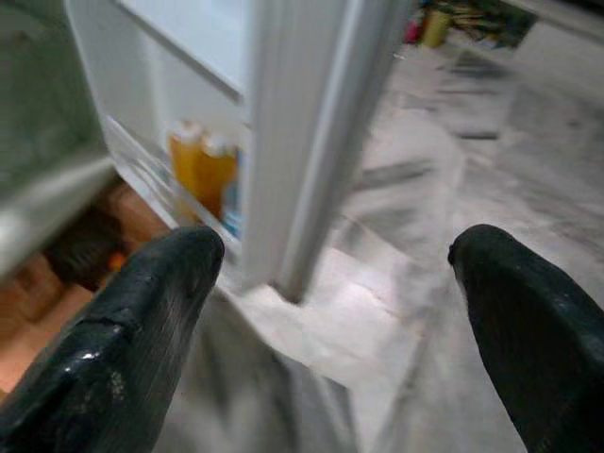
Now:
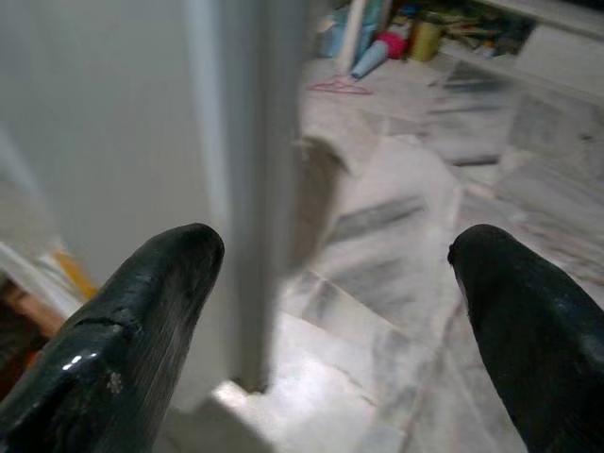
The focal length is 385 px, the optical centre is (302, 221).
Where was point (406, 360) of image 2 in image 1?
[420, 284]
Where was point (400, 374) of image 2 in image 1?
[416, 295]
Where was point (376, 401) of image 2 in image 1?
[396, 313]
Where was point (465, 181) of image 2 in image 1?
[469, 151]
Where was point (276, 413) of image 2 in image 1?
[317, 317]
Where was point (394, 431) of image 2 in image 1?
[412, 336]
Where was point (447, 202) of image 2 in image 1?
[454, 167]
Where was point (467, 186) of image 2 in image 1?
[470, 155]
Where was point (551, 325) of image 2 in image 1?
on the gripper
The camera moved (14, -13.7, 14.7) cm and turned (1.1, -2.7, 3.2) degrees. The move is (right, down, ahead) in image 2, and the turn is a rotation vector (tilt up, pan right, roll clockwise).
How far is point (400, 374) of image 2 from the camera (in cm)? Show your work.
Same point in image 1: (416, 295)
Lens distortion: small
Without the rotation = (416, 295) rotated by (-1.1, 2.7, -3.2) degrees = (441, 297)
Shift in y = 297 - 374 = -77 px
Pixels from centre = 297 - 221 = 76 px
Depth = (focal length × move down - pixels from centre × move ahead) / shift = (385 × (-13.7) - 76 × 14.7) / (-77) = (-5274.5 - 1117.2) / (-77) = -6391.7 / (-77) = 83.0 cm
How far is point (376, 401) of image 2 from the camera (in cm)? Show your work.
Same point in image 1: (396, 313)
Lens distortion: small
Without the rotation = (396, 313) rotated by (-1.1, 2.7, -3.2) degrees = (421, 316)
Shift in y = 316 - 401 = -85 px
Pixels from centre = 316 - 221 = 95 px
Depth = (focal length × move down - pixels from centre × move ahead) / shift = (385 × (-13.7) - 95 × 14.7) / (-85) = (-5274.5 - 1396.5) / (-85) = -6671 / (-85) = 78.5 cm
